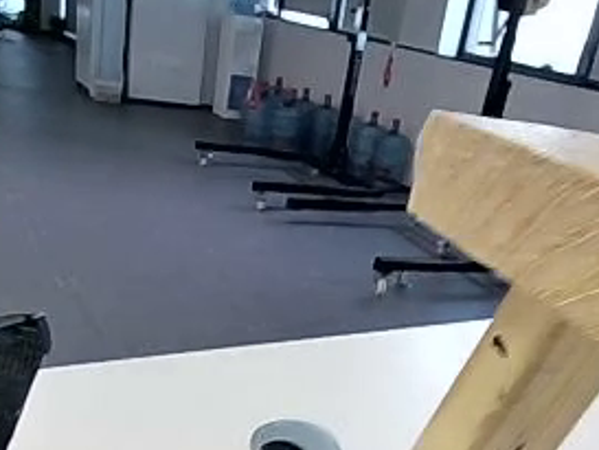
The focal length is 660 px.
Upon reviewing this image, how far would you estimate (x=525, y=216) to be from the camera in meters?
0.125

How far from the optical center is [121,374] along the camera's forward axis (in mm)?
465

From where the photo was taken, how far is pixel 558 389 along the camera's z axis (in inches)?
5.84

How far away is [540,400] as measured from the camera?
0.490 ft

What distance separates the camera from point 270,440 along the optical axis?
1.361ft

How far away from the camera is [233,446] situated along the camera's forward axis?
406 mm
